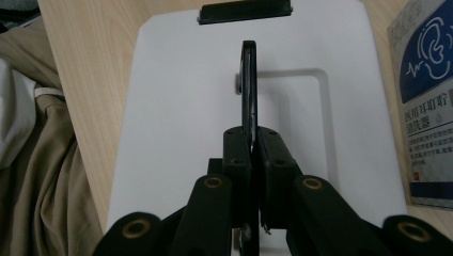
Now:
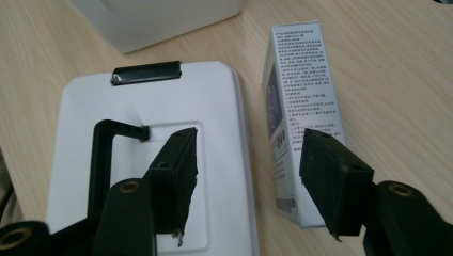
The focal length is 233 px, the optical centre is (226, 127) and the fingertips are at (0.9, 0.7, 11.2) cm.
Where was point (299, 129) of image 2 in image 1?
out of view
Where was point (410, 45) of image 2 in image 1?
out of view
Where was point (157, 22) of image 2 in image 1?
out of view
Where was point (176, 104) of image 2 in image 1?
[287, 47]
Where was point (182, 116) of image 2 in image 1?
[296, 63]
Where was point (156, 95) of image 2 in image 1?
[258, 36]
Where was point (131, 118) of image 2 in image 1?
[225, 66]
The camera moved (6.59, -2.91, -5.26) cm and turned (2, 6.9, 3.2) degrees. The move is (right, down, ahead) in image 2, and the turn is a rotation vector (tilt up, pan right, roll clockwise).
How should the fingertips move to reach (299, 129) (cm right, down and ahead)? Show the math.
Same point in image 1: out of view, so can't triangulate
Estimated depth ≈ 14.4 cm
Right of the camera = (x - centre x) × depth / focal length = (299 - 226) × 14.4 / 233 = 4.5 cm
Down from the camera = (y - centre y) × depth / focal length = (129 - 127) × 14.4 / 233 = 0.1 cm
Offset = (right, down, depth) - fingertips = (4.5, 0.1, 14.4) - (0.9, 0.7, 11.2) = (3.6, -0.6, 3.2) cm
Between the fingers? no
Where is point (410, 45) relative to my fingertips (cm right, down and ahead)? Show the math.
Same point in image 1: out of view, so can't triangulate
Estimated depth ≈ 25.2 cm
Right of the camera ≈ 20.2 cm
Down from the camera ≈ -9.0 cm
Offset = (right, down, depth) - fingertips = (20.2, -9.0, 25.2) - (0.9, 0.7, 11.2) = (19.3, -9.7, 14.0) cm
Between the fingers? no
